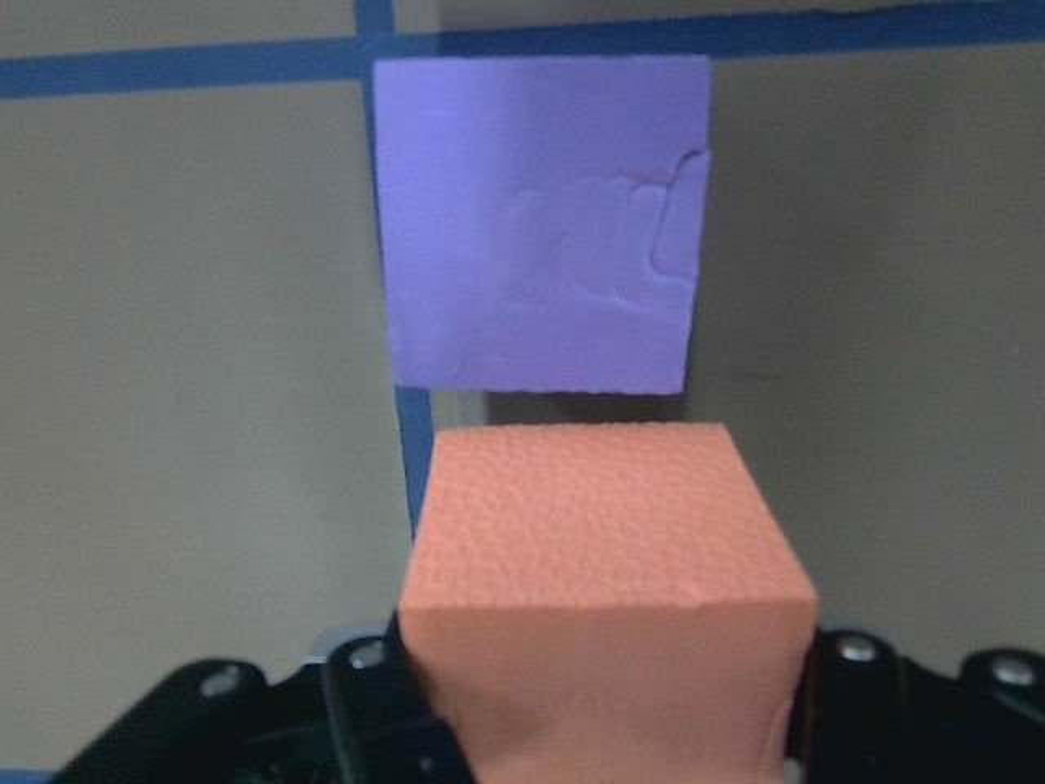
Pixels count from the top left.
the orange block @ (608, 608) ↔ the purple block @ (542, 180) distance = 76 millimetres
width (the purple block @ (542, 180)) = 59 millimetres
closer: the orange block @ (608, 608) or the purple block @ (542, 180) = The orange block
